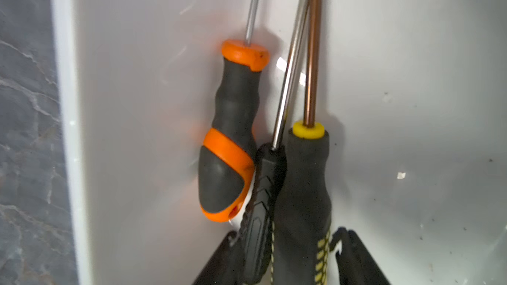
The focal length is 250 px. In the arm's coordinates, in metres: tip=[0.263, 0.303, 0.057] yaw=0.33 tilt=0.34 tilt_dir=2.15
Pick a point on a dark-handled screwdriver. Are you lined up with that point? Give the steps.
Dark-handled screwdriver: at (270, 163)
Going straight down, the gripper lands at: (291, 232)
Gap right in the picture ≈ -0.011 m
Gap up in the picture ≈ 0.024 m
Picture right, in the arm's axes = (cos(yaw), sin(yaw)) = (cos(0.33), sin(0.33)) = (0.946, 0.324)
Picture up, in the arm's axes = (-sin(yaw), cos(yaw)) = (-0.324, 0.946)
Move = gap right × picture right + gap up × picture up = -0.011 × (0.946, 0.324) + 0.024 × (-0.324, 0.946) = (-0.018, 0.019) m
New position = tip + move = (0.263, 0.303) + (-0.018, 0.019) = (0.245, 0.322) m
Distance to move = √((-0.018)² + 0.019²) = 0.026 m
Lined up (within 0.02 m)? 0.026 ≥ 0.02, so no
